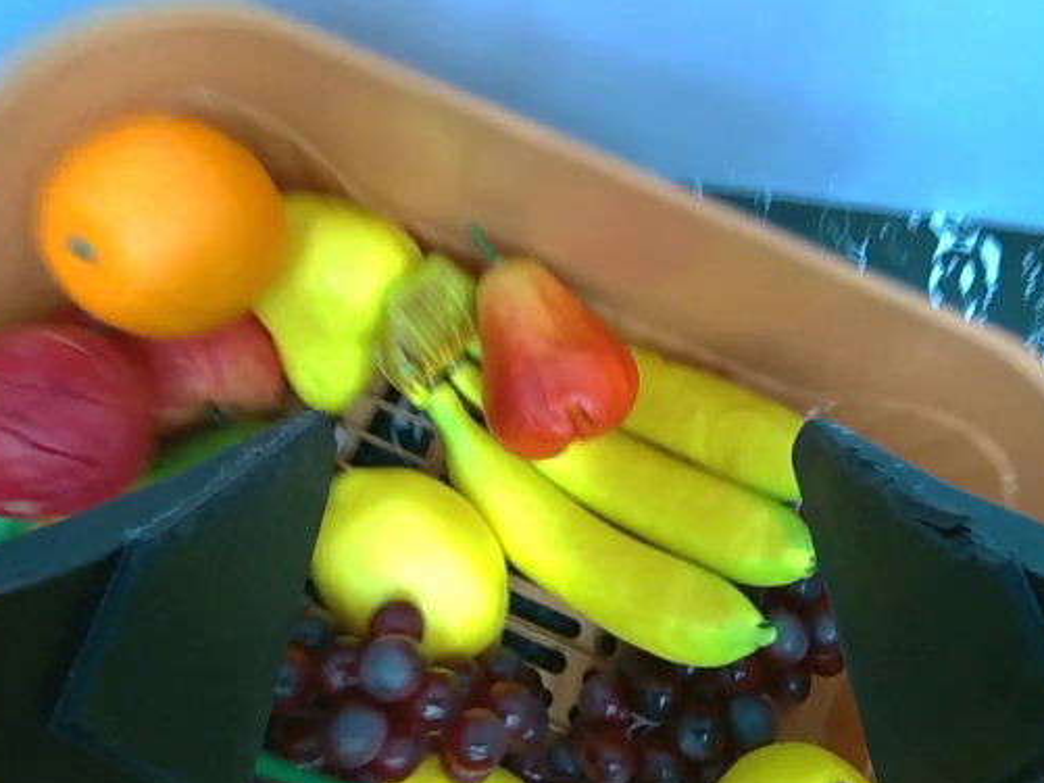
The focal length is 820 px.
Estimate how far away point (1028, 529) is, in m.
0.09
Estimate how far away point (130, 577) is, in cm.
8.1
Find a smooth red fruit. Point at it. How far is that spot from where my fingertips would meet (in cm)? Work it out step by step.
Where the fingertips would meet: at (563, 440), depth ≈ 14.9 cm
Smooth red fruit: at (226, 369), depth ≈ 31.2 cm
Forward = object depth - fingertip depth = 31.2 - 14.9 = 16.3 cm
Right of the fingertips ≈ -13.2 cm
Down from the fingertips ≈ -0.6 cm
Straight-line distance = sqrt(forward^2 + right^2 + down^2) = sqrt(16.3^2 + (-13.2)^2 + (-0.6)^2) = 21.0 cm
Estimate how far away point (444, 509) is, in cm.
30.6
